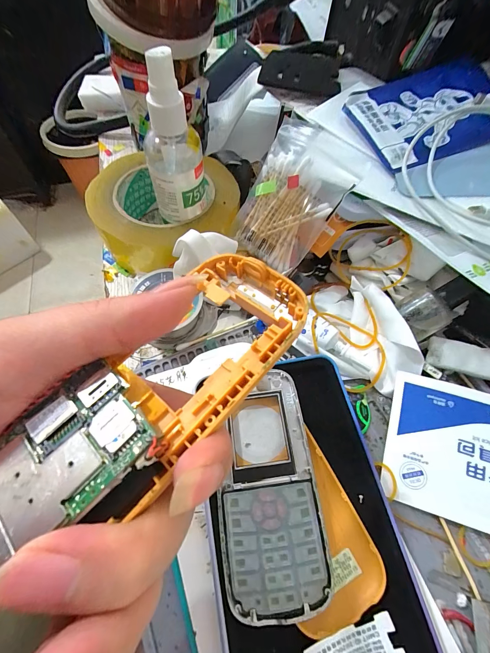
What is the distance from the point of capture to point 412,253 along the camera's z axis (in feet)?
0.752

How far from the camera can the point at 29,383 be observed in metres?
0.082

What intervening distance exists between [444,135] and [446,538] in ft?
0.963

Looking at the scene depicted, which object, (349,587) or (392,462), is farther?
(392,462)

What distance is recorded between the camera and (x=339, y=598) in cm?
14.5

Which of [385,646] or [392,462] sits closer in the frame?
[385,646]

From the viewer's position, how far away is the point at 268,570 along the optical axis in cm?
14.4

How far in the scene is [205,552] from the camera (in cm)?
15.9

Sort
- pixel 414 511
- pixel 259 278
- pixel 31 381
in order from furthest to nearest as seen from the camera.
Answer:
pixel 414 511
pixel 259 278
pixel 31 381

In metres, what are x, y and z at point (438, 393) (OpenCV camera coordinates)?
(0.131, 0.045, 0.198)

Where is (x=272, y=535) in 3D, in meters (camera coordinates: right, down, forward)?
(0.014, 0.107, 0.150)

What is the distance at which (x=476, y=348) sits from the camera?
0.209 metres

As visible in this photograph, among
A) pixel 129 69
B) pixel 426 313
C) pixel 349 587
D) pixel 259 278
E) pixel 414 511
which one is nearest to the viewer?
pixel 259 278

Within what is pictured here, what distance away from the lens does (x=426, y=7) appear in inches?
10.59

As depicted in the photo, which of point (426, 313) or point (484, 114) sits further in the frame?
point (484, 114)

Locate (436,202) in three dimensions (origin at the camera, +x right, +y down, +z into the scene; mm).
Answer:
(141, -91, 216)

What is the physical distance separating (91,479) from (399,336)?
0.201 meters

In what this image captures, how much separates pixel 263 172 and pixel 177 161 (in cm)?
6.6

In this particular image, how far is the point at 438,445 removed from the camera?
18.8 centimetres

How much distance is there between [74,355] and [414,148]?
10.75 inches

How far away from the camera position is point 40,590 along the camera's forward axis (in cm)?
6.2

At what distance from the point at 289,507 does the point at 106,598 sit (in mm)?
111

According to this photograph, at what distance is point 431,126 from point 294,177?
0.440 ft
